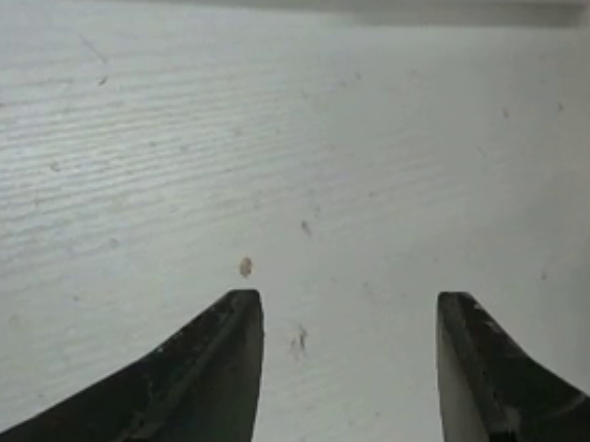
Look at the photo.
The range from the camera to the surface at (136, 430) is 3 inches.
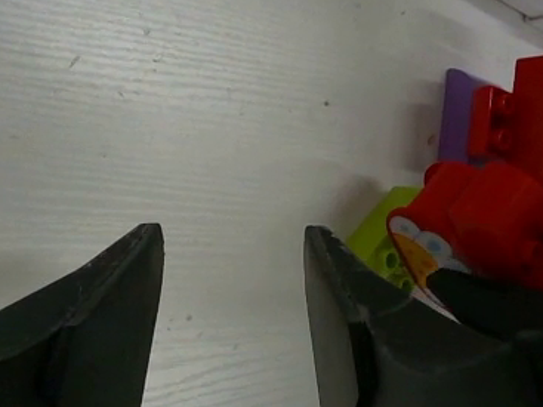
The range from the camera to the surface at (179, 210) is 8 inches.
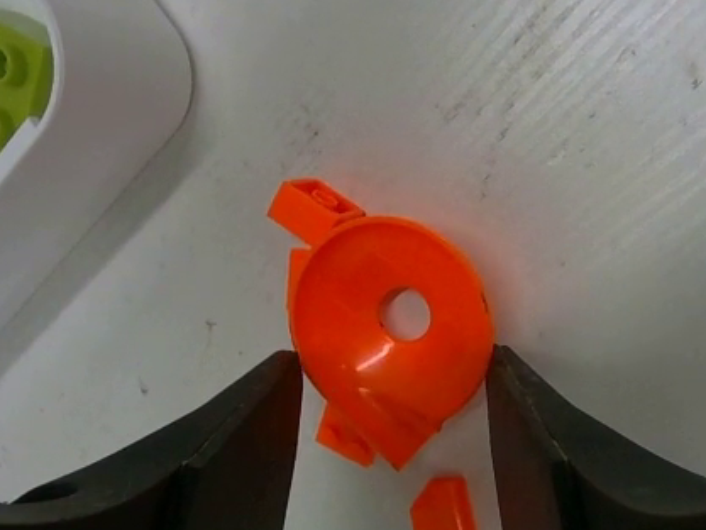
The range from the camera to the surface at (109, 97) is 6 inches.
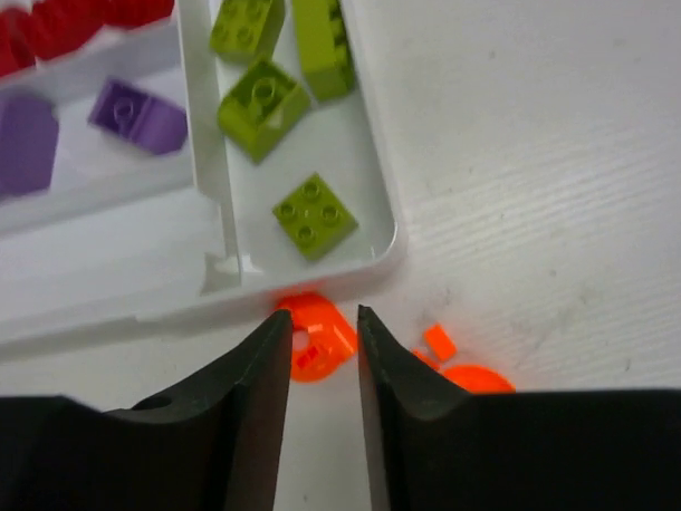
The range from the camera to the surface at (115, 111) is 10 inches.
